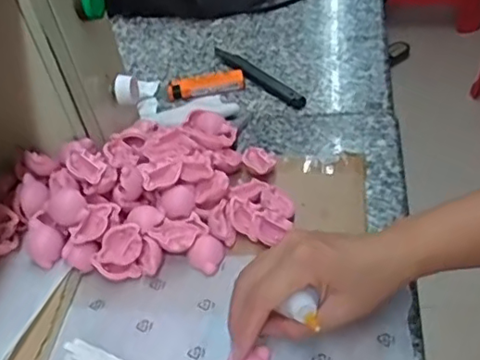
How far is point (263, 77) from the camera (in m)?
0.618
